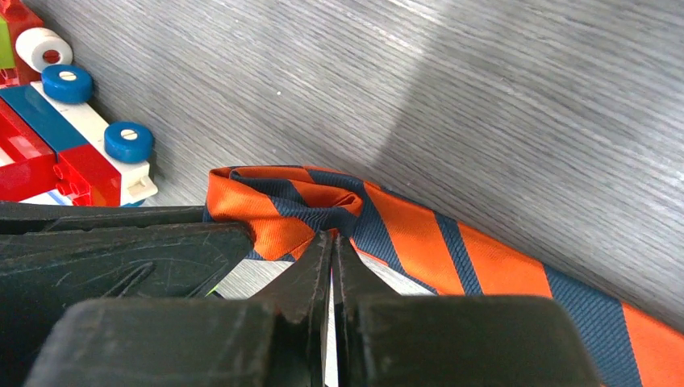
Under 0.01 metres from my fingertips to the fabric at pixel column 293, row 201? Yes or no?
No
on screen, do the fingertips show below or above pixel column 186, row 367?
Above
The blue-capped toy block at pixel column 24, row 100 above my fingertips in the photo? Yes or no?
Yes
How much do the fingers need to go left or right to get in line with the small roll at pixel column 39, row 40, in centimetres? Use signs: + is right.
-18.8
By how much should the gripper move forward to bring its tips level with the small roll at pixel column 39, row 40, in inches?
5.4
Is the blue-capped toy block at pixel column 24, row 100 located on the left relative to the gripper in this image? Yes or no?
Yes
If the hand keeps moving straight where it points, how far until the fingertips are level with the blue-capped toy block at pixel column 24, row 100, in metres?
0.110
